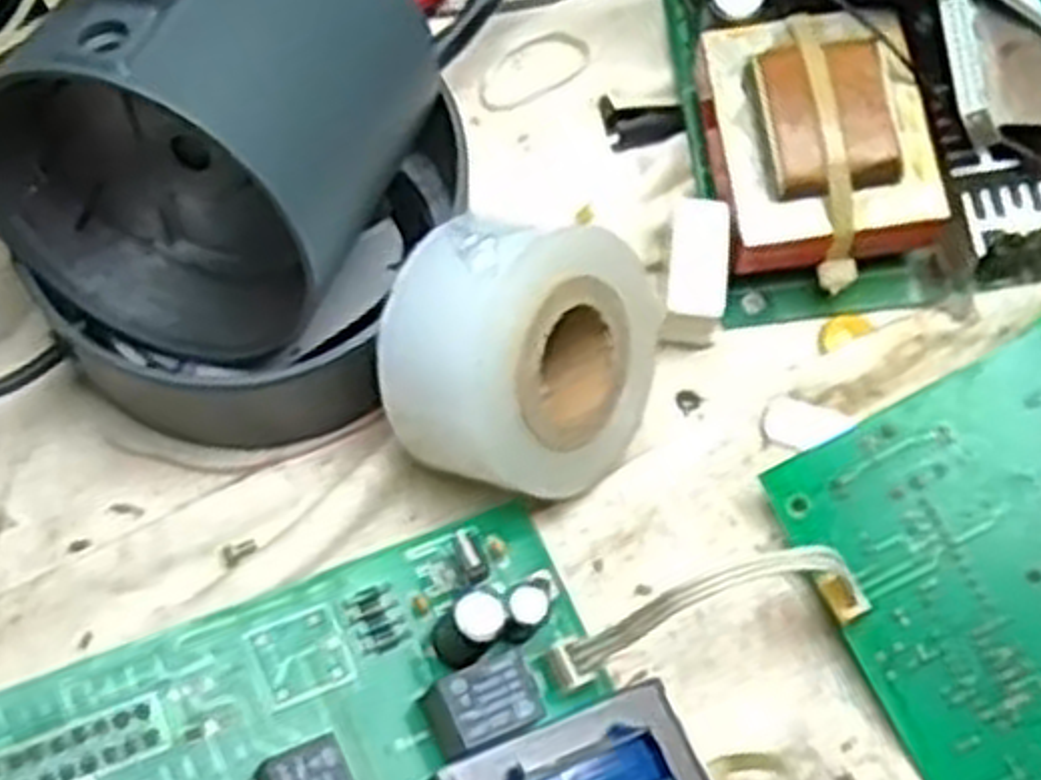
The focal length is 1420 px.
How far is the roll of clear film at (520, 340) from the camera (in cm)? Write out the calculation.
Edges: (376, 352), (658, 352)
Physical size ≈ 6.2 cm
Size in pixels = 658 − 376 = 282 px
Depth = focal length × physical size / size in pixels = 1420 × 6.2 / 282 = 31.2 cm
